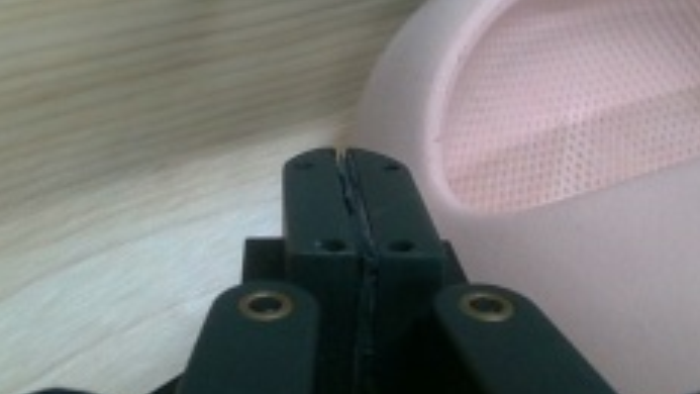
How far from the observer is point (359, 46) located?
157mm

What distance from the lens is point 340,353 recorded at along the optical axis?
0.084 metres

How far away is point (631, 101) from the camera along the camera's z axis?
16.8 cm

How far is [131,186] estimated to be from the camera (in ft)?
0.427

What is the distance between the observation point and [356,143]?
0.459 feet

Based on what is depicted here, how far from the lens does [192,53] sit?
14.5 centimetres

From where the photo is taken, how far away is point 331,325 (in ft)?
0.272

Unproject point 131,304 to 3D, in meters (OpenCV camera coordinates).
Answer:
(-0.042, 0.020, 0.122)

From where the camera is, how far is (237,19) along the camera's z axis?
0.152 m

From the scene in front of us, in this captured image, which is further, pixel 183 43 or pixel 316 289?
pixel 183 43

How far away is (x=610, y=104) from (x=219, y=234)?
0.100 metres

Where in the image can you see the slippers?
(619, 237)

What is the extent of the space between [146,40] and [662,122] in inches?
4.93

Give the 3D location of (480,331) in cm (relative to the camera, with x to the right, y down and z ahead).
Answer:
(1.4, 1.5, 7.3)

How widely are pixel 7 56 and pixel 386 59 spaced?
0.081m

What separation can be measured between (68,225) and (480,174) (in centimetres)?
8.7

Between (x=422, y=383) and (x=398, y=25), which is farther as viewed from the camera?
(x=398, y=25)
